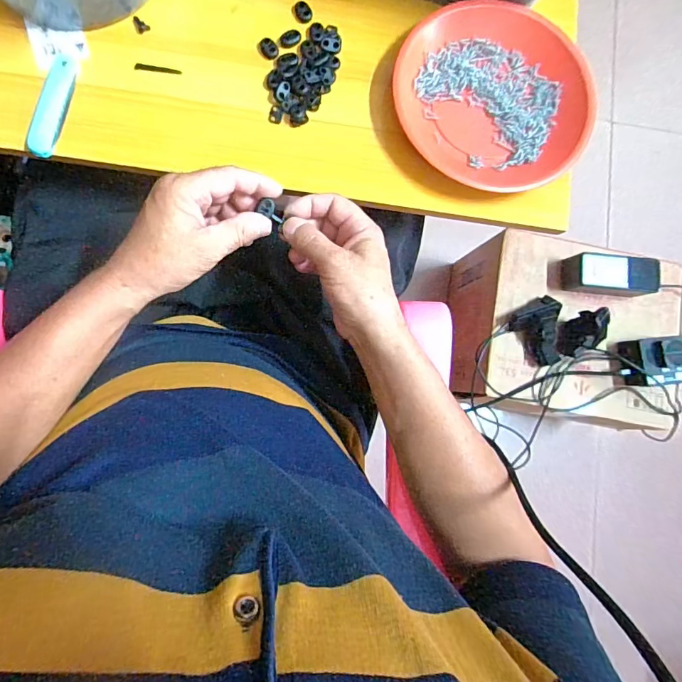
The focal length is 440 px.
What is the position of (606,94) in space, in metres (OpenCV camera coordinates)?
(0.636, -0.596, 1.069)

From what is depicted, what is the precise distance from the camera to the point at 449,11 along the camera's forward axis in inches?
16.59

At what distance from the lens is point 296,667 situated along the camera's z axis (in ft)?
0.607

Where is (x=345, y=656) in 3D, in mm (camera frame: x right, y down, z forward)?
(1, 133, 196)

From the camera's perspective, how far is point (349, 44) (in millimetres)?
429

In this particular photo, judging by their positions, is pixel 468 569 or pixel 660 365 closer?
pixel 468 569

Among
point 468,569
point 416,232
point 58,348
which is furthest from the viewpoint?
point 416,232

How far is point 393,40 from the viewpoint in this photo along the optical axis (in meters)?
0.437

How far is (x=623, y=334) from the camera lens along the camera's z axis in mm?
735

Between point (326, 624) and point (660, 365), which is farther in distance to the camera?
point (660, 365)

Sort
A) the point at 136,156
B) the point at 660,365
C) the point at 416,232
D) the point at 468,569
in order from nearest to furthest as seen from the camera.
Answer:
1. the point at 468,569
2. the point at 136,156
3. the point at 416,232
4. the point at 660,365

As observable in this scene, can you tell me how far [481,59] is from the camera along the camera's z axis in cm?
44.1

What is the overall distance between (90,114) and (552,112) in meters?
0.451

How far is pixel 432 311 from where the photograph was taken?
440mm

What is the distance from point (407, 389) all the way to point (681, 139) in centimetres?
151.4

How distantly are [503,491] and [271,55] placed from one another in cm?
45.0

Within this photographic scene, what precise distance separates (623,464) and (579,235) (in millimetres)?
510

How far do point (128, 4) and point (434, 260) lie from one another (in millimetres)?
710

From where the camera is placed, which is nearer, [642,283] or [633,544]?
[642,283]

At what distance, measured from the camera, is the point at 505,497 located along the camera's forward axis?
0.362 m

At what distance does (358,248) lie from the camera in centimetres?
35.2

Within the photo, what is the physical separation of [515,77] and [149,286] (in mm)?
414

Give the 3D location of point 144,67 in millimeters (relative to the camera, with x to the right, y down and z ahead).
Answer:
(-192, -266, 402)
